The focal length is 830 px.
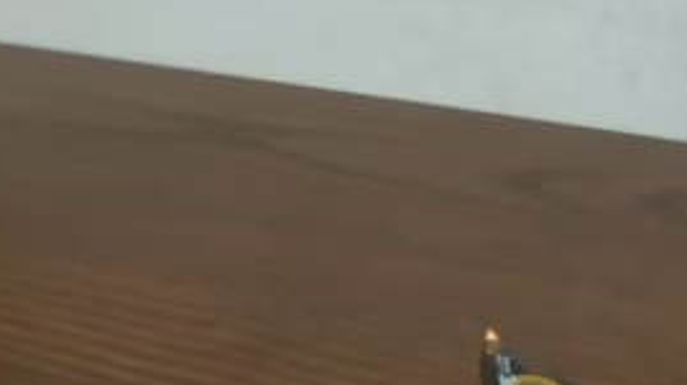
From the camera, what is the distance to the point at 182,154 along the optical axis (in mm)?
549

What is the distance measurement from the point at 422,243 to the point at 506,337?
0.089 metres

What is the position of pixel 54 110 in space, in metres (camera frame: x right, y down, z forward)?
(-0.205, -0.058, 0.604)

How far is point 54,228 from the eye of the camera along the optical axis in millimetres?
467

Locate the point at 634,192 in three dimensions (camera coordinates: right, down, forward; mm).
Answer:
(185, 0, 520)

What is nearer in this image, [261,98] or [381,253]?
[381,253]

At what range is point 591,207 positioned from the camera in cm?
50.2

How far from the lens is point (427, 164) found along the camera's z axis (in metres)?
0.544

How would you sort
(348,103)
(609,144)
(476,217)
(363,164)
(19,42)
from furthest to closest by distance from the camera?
(19,42), (348,103), (609,144), (363,164), (476,217)

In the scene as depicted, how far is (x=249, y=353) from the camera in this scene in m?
0.378

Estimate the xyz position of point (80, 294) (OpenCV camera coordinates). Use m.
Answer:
(-0.129, 0.051, 0.413)

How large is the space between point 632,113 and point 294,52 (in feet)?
0.836

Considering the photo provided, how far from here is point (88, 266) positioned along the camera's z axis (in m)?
0.435

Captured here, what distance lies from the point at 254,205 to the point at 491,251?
5.60 inches

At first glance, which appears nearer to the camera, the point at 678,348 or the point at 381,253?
the point at 678,348

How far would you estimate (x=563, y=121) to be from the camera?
1.988ft

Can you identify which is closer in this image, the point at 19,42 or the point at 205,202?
the point at 205,202

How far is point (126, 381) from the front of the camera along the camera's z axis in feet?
1.180

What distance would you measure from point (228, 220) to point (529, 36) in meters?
0.258

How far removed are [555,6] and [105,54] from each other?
0.362 metres

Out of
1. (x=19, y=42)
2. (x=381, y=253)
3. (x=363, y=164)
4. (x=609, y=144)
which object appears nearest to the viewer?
(x=381, y=253)

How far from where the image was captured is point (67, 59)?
690mm

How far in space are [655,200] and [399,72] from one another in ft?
0.701
